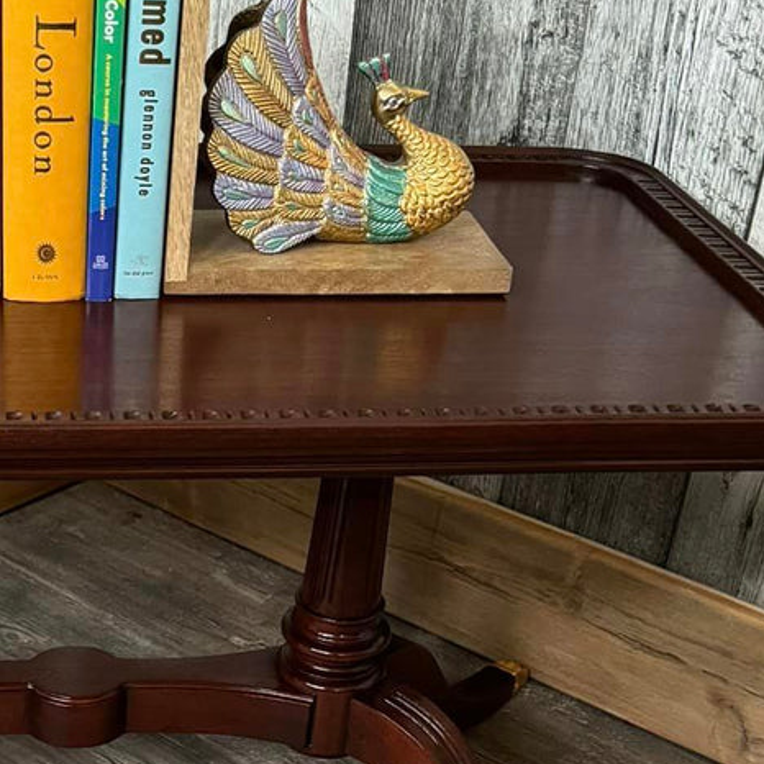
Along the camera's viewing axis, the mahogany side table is 1063 mm out.
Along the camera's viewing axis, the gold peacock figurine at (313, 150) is 1156 mm out.
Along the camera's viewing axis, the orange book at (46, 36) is 1102 mm out.
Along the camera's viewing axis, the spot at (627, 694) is 1579 mm out.
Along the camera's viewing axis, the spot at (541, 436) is 1058 mm out.
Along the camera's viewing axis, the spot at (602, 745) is 1560 mm out.
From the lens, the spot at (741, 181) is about 1408 mm away.
